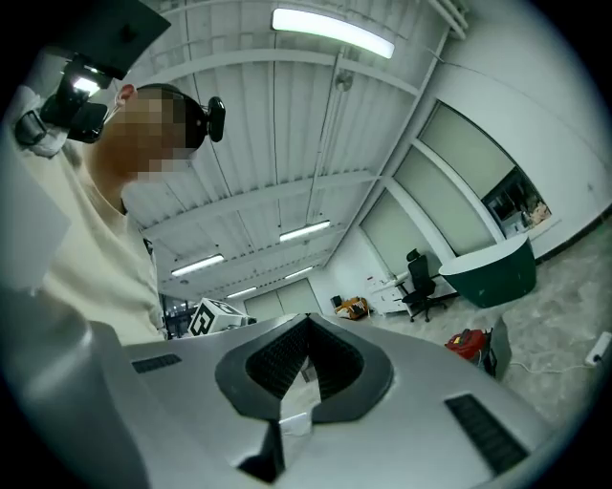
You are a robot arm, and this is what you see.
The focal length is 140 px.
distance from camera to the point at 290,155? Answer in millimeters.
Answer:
1808 millimeters.
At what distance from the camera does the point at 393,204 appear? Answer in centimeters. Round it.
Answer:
285 centimeters.
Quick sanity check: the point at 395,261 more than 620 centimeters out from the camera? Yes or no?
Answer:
No.
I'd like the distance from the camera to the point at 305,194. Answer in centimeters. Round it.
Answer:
261 centimeters.
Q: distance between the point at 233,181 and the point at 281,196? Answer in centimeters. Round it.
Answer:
73 centimeters.
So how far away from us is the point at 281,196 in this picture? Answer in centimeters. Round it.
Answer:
214 centimeters.
